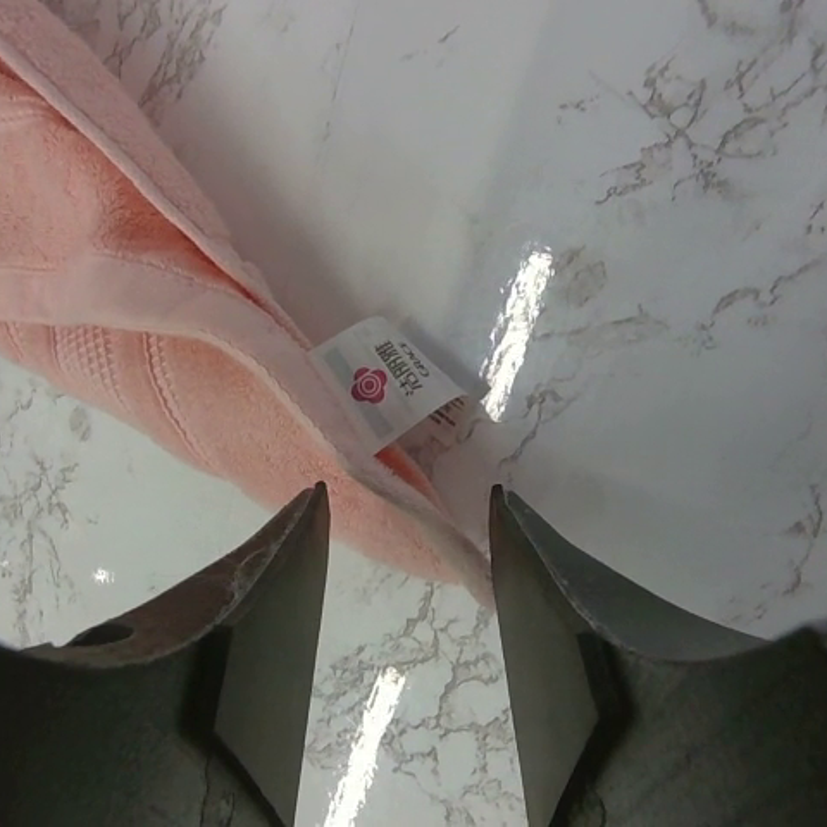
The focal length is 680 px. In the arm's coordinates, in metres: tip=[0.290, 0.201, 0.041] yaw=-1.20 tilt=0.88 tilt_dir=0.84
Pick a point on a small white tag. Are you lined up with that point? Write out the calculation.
Small white tag: at (390, 388)
Where the gripper would land if lowered straight down: (422, 501)
Gap right in the image ≈ -0.011 m
Gap up in the image ≈ 0.026 m
Image right, in the arm's axes = (cos(yaw), sin(yaw)) = (cos(-1.20), sin(-1.20)) = (0.362, -0.932)
Image up, in the arm's axes = (-sin(yaw), cos(yaw)) = (0.932, 0.362)
Move = gap right × image right + gap up × image up = -0.011 × (0.362, -0.932) + 0.026 × (0.932, 0.362) = (0.020, 0.020) m
Goal = tip + move = (0.290, 0.201) + (0.020, 0.020) = (0.310, 0.221) m
Length of the move = √(0.020² + 0.020²) = 0.028 m
Lined up (within 0.02 m)? 0.028 ≥ 0.02, so no
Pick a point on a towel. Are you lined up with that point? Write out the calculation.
Towel: at (37, 219)
Where the gripper would land if lowered straight down: (422, 501)
Gap right in the image ≈ -0.146 m
Gap up in the image ≈ 0.079 m
Image right, in the arm's axes = (cos(yaw), sin(yaw)) = (cos(-1.20), sin(-1.20)) = (0.362, -0.932)
Image up, in the arm's axes = (-sin(yaw), cos(yaw)) = (0.932, 0.362)
Move = gap right × image right + gap up × image up = -0.146 × (0.362, -0.932) + 0.079 × (0.932, 0.362) = (0.021, 0.165) m
Goal = tip + move = (0.290, 0.201) + (0.021, 0.165) = (0.311, 0.366) m
Length of the move = √(0.021² + 0.165²) = 0.166 m
Lined up (within 0.02 m)? 0.166 ≥ 0.02, so no
